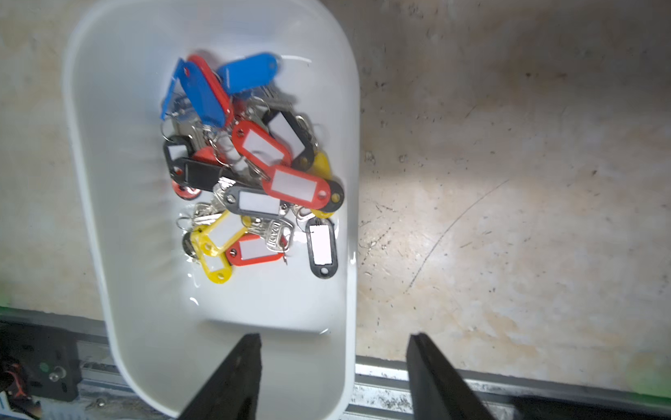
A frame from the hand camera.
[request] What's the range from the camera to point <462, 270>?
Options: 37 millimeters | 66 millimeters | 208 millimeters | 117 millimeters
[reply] 208 millimeters
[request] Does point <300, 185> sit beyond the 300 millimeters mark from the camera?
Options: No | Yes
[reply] No
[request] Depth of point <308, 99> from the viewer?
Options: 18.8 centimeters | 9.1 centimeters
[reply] 18.8 centimeters
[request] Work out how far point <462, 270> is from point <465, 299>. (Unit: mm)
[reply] 22 millimeters
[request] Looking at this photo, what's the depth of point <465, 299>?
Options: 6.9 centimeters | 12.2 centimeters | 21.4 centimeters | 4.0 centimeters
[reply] 21.4 centimeters
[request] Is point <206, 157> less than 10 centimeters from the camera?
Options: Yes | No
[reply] No
